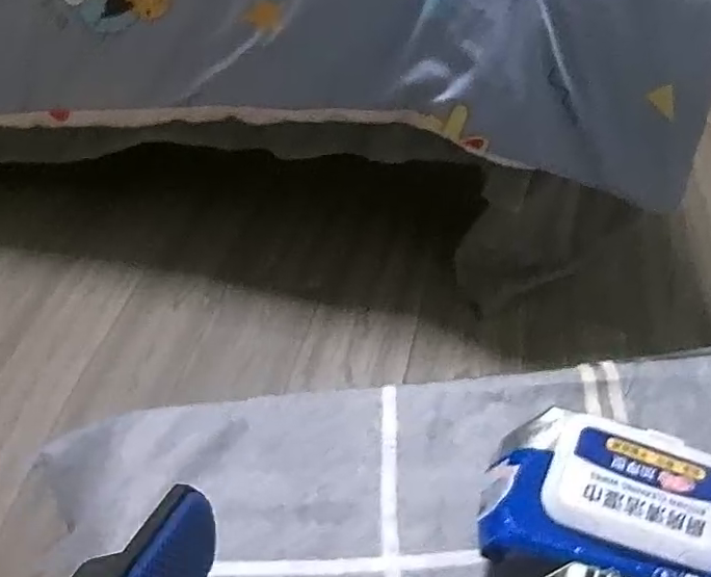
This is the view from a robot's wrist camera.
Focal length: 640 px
depth from camera for point (552,542)
Tell me briefly.
In camera coordinates, point (552,542) has a depth of 24.1 centimetres.
what is distance of point (180,110) to the camera
Answer in a sentence.
From the look of it, point (180,110) is 68.8 centimetres from the camera.
I'm trying to figure out if point (680,383) or point (286,353) is closer to the camera. Which? Answer in a sentence.
When point (680,383) and point (286,353) are compared by distance to the camera, the closer is point (680,383).
For the log: distance between point (180,110) and point (286,353)? Answer in a sentence.
Taking depth into account, point (180,110) and point (286,353) are 29.7 centimetres apart.
Which one is less deep in the scene, point (393,264) or point (157,163)? Answer in a sentence.
Of point (393,264) and point (157,163), the camera is closer to point (393,264).
For this image, determine the depth of point (91,83). Answer in a sentence.
In this image, the depth of point (91,83) is roughly 70.4 centimetres.
